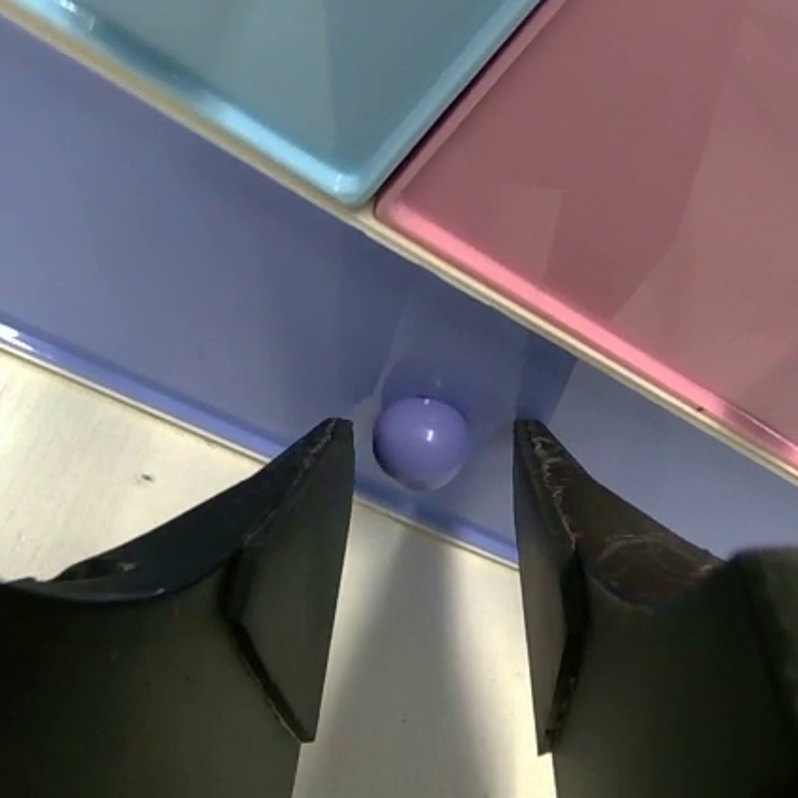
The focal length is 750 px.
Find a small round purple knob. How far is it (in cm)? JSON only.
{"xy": [422, 439], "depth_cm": 13.9}
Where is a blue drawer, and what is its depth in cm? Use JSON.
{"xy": [44, 212], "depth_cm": 11.3}
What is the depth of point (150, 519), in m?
0.146
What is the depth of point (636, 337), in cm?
11.8
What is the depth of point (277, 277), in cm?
11.8
